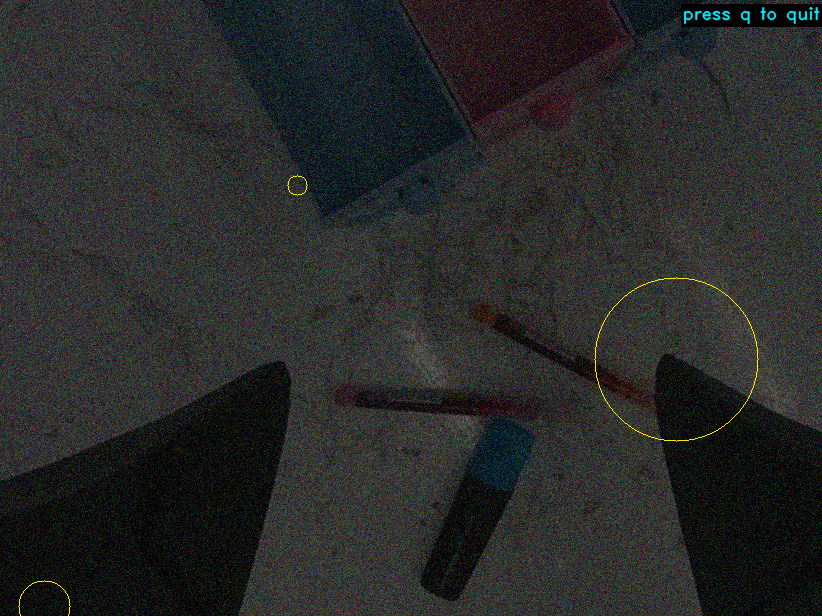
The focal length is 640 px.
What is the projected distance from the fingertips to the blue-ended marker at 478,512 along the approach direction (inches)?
about 1.9 in
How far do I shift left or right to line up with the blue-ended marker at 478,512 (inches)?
right 0.1 in
